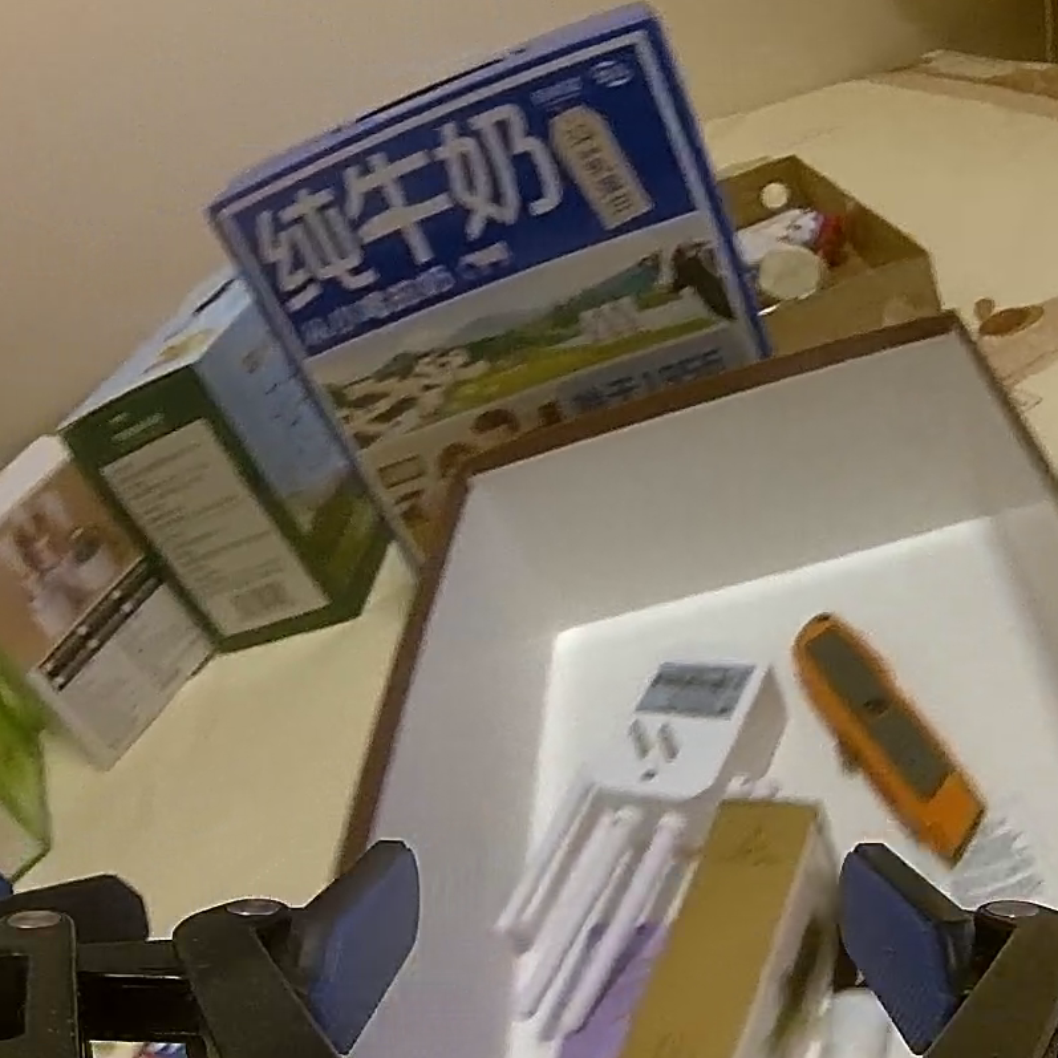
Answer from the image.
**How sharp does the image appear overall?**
The image is somewhat blurred, with soft edges on many of the objects.

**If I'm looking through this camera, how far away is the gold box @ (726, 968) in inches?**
11.2 in

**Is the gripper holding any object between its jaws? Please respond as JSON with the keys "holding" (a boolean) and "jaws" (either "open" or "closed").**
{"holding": false, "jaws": "open"}

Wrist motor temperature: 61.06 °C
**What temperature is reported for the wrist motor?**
61.06 °C

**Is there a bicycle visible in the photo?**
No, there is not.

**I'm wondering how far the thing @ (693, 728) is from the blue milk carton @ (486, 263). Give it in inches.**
9.1 in

